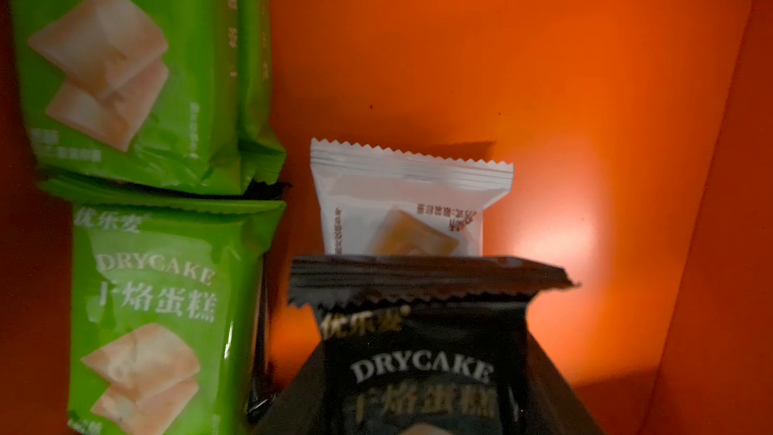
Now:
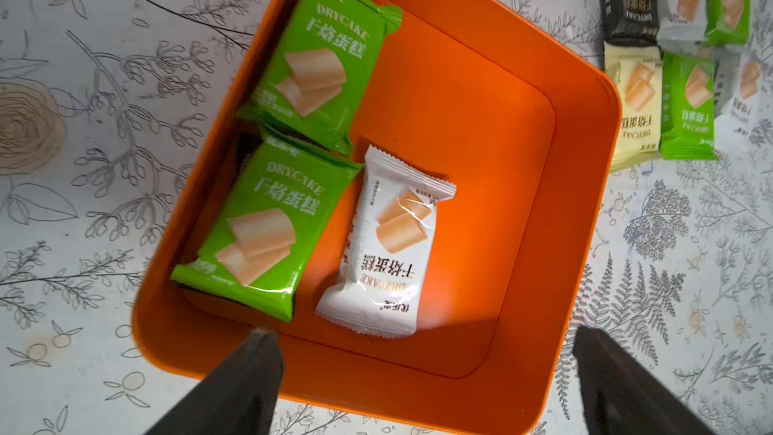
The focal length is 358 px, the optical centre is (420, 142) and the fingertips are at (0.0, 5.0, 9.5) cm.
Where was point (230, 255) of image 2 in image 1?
[114, 405]
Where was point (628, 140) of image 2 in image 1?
out of view
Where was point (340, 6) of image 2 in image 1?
out of view
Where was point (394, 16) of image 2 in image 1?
out of view
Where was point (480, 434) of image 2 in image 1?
out of view
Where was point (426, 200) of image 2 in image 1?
[443, 222]
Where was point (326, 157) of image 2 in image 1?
[196, 212]
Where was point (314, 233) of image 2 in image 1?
[224, 350]
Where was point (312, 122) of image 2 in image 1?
[146, 154]
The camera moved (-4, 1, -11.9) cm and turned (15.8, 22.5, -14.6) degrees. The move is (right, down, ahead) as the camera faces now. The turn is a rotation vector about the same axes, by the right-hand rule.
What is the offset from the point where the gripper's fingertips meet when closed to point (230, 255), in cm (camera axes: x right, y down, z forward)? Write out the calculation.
Match in image 1: (114, 405)
Lens distortion: small
Without the rotation = (114, 405) rotated by (-15.8, -22.5, 14.6) degrees = (-852, 768)
Parallax in x = -852 - 230 = -1082 px
Pixels from centre = -852 - 420 = -1272 px
Depth = (focal length * move right - pixels from centre * move ahead) / parallax = (358 * (-4) - (-1272) * (-11.9)) / (-1082) = (-1432 - 15136.8) / (-1082) = -16568.8 / (-1082) = 15.3 cm
Right of the camera ~ -8.2 cm
Down from the camera ~ 4.5 cm
Offset = (right, down, depth) - fingertips = (-8.2, 4.5, 15.3) - (0.0, 5.0, 9.5) = (-8.2, -0.5, 5.8) cm
Between the fingers? no
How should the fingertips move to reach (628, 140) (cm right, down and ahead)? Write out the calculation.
Match in image 1: out of view, so can't triangulate
Estimated depth ~ 26.1 cm
Right of the camera = (x - centre x) * depth / focal length = (628 - 420) * 26.1 / 358 = 15.2 cm
Down from the camera = (y - centre y) * depth / focal length = (140 - 142) * 26.1 / 358 = -0.1 cm
Offset = (right, down, depth) - fingertips = (15.2, -0.1, 26.1) - (0.0, 5.0, 9.5) = (15.2, -5.1, 16.6) cm
Between the fingers? no
